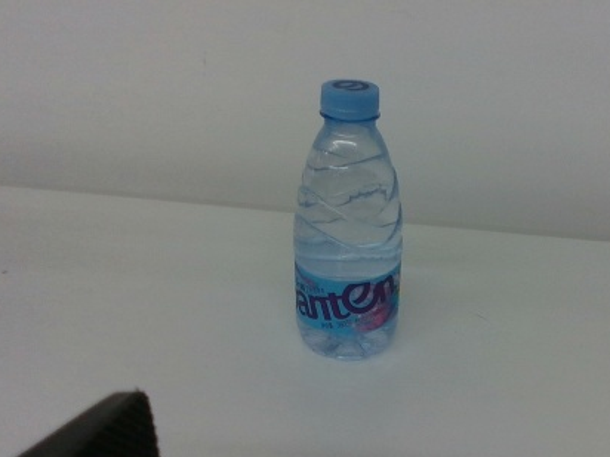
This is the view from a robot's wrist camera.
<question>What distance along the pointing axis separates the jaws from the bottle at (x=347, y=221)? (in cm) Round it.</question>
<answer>24 cm.</answer>
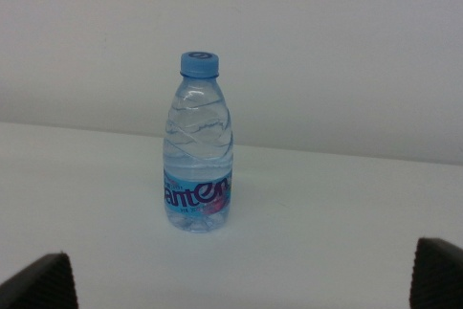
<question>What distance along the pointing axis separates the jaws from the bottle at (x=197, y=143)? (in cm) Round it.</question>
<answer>24 cm.</answer>
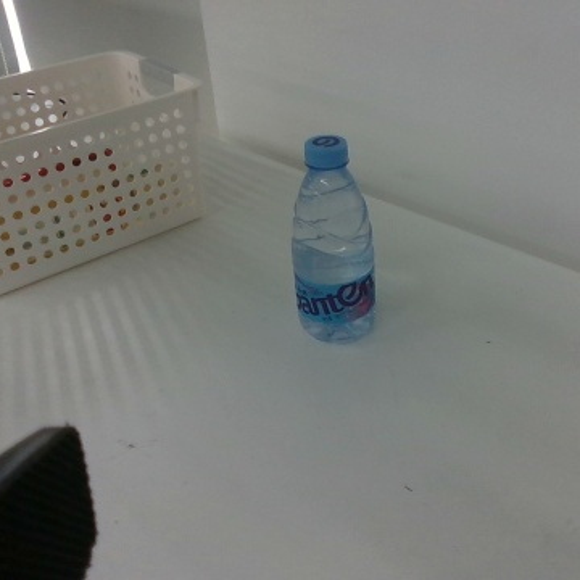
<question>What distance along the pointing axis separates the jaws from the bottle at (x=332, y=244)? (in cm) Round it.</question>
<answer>42 cm.</answer>
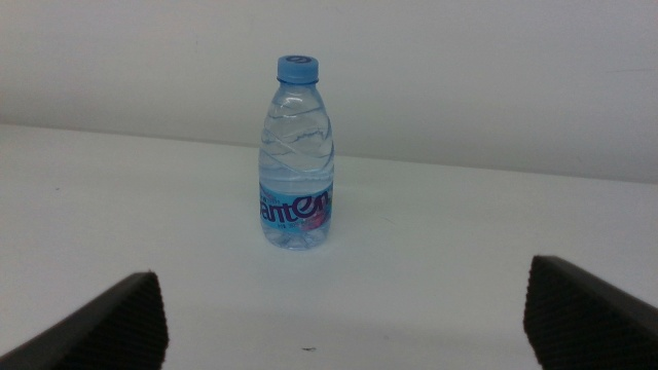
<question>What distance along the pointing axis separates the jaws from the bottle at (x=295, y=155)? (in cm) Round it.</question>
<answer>24 cm.</answer>
